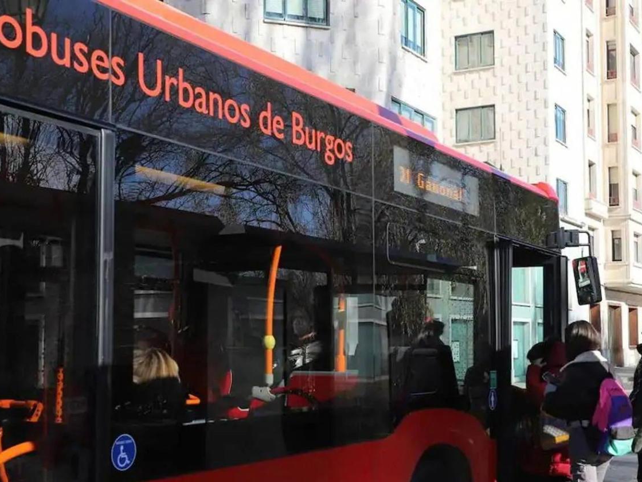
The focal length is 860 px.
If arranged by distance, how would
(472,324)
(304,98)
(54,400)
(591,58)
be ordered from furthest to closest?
(591,58) → (472,324) → (304,98) → (54,400)

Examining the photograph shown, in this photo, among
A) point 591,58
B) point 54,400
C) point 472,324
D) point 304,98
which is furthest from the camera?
point 591,58

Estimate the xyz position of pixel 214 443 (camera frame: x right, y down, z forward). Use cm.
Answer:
(-41, 77, 329)

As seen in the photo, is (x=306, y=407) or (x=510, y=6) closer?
(x=306, y=407)

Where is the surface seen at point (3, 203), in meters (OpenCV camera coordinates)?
(-1.00, -0.12, 2.71)

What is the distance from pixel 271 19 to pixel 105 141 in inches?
717

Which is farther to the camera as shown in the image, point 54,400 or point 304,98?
point 304,98

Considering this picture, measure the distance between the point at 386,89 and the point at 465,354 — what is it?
1668 centimetres

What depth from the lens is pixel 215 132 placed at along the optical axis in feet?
11.2

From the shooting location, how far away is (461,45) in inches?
1301

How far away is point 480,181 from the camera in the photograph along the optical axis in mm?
5752

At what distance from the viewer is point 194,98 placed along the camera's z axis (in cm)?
332

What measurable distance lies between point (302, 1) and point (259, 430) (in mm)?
18610

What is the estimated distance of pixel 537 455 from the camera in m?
6.51

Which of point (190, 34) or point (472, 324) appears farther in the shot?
point (472, 324)

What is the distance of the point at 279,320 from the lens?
12.3ft

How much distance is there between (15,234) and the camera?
110 inches

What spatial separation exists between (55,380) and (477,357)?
3400 millimetres

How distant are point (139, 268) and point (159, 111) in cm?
59

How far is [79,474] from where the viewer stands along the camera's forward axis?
2.72m

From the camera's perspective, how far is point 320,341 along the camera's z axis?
13.2 ft

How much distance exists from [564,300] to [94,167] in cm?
507

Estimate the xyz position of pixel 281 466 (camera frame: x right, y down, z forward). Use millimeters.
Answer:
(-168, 950, 3629)
